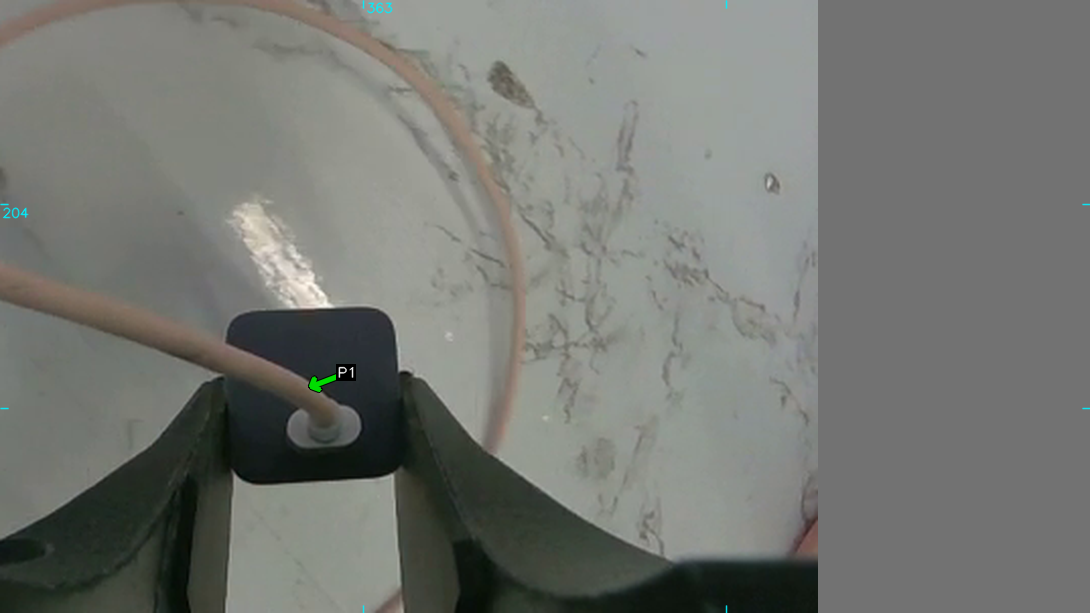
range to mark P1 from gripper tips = 0.028m.
